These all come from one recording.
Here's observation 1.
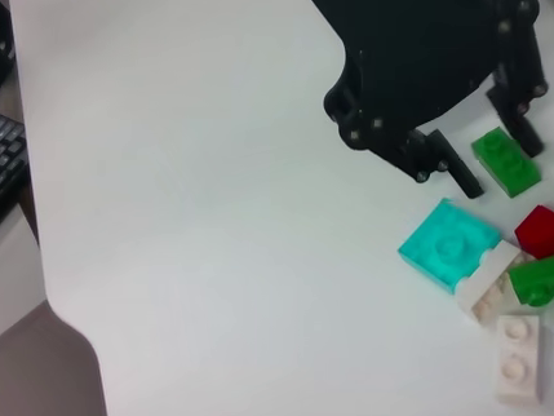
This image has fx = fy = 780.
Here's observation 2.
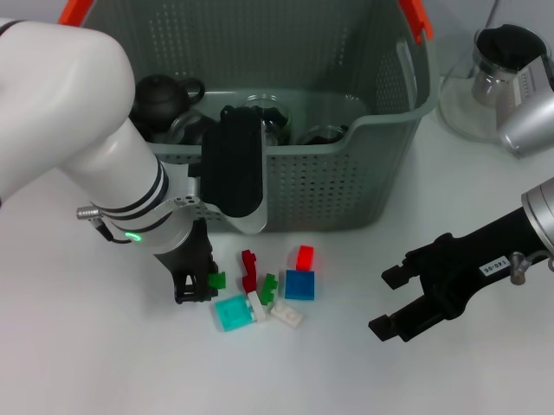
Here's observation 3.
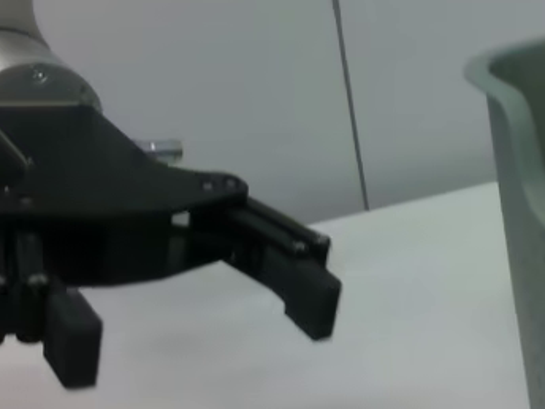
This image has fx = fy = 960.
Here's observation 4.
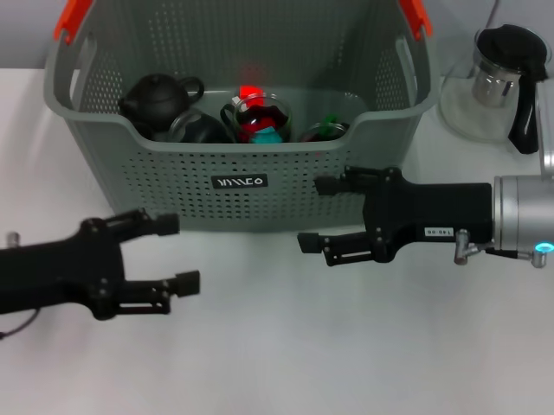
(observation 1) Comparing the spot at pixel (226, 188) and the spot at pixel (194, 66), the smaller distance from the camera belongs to the spot at pixel (226, 188).
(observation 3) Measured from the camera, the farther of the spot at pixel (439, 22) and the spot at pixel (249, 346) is the spot at pixel (439, 22).
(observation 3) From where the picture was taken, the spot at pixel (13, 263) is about 32.3 cm away.
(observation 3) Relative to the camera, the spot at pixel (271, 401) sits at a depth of 53.5 cm.
